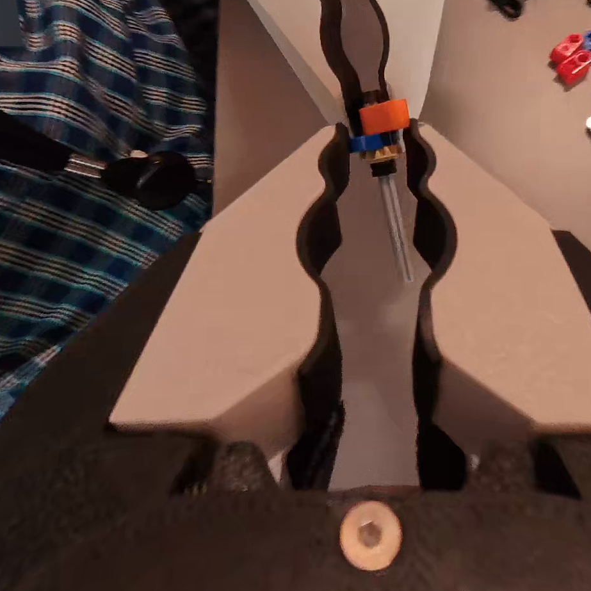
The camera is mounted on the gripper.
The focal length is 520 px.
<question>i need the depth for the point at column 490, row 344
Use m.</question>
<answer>Its depth is about 0.073 m.</answer>
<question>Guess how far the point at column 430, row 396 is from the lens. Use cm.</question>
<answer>About 7.7 cm.</answer>
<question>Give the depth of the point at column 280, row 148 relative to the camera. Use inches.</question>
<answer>About 9.7 in.</answer>
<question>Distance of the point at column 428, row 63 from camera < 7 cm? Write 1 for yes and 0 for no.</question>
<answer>0</answer>
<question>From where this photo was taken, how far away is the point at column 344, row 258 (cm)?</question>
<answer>Roughly 22.2 cm from the viewpoint.</answer>
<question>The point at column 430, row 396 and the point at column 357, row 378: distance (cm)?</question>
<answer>My estimate is 13.4 cm.</answer>
